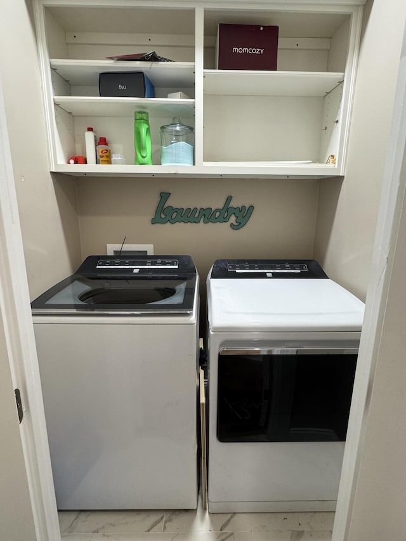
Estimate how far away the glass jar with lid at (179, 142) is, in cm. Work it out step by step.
Edges: (176, 118), (176, 165)
Physical size ≈ 24.8 cm
Size in pixels = 165 − 118 = 47 px
Focal length ≈ 310 px
Depth = focal length × physical size ÷ size in pixels = 310 × 24.8 ÷ 47 = 163.6 cm
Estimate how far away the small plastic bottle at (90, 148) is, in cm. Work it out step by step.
Edges: (89, 127), (91, 164)
Physical size ≈ 20.0 cm
Size in pixels = √((91 − 89)² + (164 − 127)²) = 37 px
Depth = focal length × physical size ÷ size in pixels = 310 × 20.0 ÷ 37 = 167.6 cm
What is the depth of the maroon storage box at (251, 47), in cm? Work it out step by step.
Edges: (217, 47), (278, 47)
Physical size ≈ 29.1 cm
Size in pixels = 278 − 217 = 61 px
Depth = focal length × physical size ÷ size in pixels = 310 × 29.1 ÷ 61 = 147.9 cm
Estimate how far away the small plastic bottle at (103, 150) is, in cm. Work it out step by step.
Edges: (102, 136), (104, 164)
Physical size ≈ 15.0 cm
Size in pixels = √((104 − 102)² + (164 − 136)²) = 28 px
Depth = focal length × physical size ÷ size in pixels = 310 × 15.0 ÷ 28 = 166.1 cm
